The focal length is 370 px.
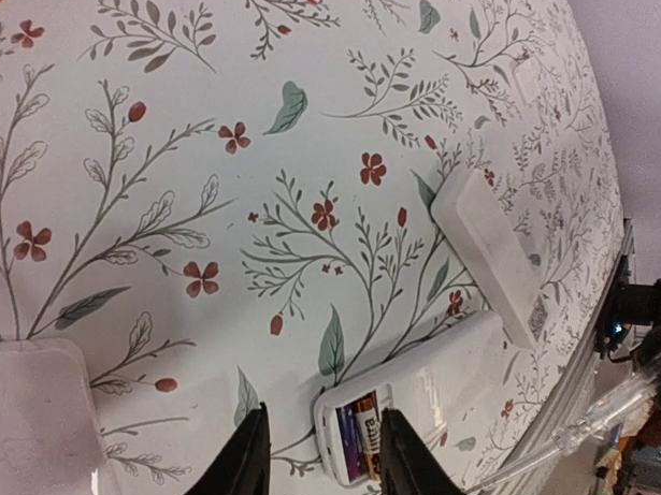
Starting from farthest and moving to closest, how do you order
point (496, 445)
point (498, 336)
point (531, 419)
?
point (531, 419)
point (496, 445)
point (498, 336)

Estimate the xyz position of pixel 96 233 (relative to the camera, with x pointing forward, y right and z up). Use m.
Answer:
(0.105, -0.078, 0.004)

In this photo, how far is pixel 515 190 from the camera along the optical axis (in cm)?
25.0

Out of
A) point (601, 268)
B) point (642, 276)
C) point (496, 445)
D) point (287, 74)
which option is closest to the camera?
point (287, 74)

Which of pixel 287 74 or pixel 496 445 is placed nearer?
pixel 287 74

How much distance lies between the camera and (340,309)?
16.1 cm

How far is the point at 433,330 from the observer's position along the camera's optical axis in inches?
7.77

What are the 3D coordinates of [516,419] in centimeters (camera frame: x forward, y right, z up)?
(26.8, 16.2, -15.0)

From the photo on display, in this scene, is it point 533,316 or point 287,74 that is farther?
point 533,316

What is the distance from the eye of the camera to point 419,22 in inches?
7.58

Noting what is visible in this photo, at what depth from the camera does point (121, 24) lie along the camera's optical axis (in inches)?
4.09

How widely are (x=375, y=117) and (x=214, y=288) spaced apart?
0.362 feet

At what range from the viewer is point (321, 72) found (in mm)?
154

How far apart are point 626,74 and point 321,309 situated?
2.032 feet

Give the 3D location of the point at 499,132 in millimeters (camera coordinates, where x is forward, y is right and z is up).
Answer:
(238, 123, 83)

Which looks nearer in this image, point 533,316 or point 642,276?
point 533,316

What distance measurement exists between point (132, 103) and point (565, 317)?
1.307 ft

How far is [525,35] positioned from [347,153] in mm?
272

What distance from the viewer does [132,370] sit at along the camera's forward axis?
0.112 meters

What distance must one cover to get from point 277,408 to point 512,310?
0.516 feet

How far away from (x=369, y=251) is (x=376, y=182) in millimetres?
33

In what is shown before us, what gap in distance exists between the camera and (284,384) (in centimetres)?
14.6

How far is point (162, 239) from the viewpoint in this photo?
11.8 cm
